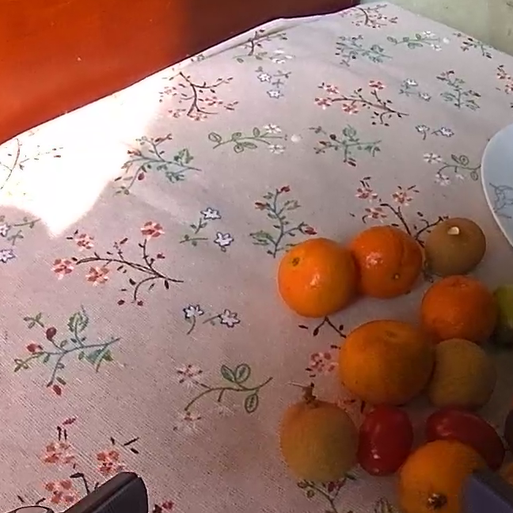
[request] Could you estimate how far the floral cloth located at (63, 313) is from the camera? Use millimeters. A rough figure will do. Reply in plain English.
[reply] The floral cloth located at (63, 313) sits about 232 mm away.
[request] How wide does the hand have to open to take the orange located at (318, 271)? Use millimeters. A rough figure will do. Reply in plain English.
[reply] 33 mm, roughly.
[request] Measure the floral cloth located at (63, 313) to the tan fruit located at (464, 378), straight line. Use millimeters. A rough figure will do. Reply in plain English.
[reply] Approximately 163 mm.
